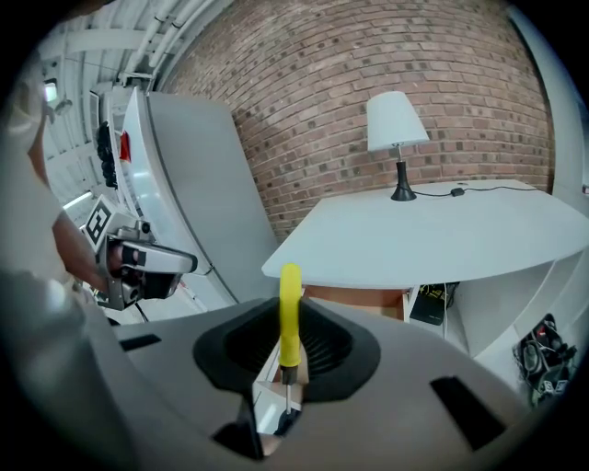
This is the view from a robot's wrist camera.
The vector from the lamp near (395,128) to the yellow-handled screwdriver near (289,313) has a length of 516 mm.
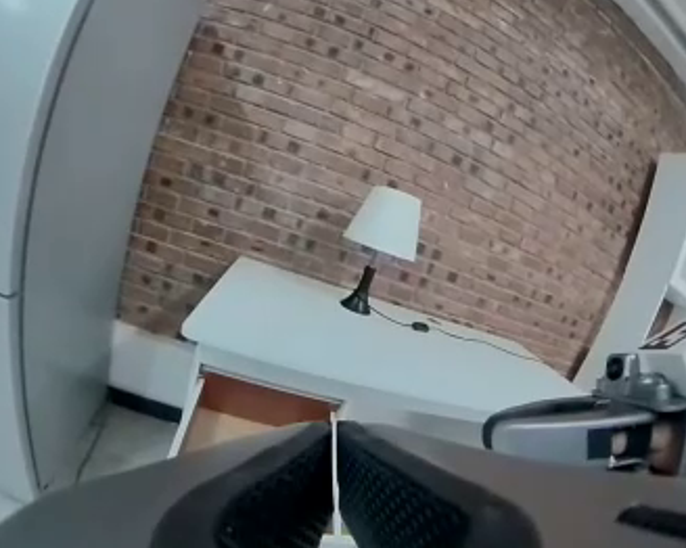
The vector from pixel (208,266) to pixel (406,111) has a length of 892 mm.
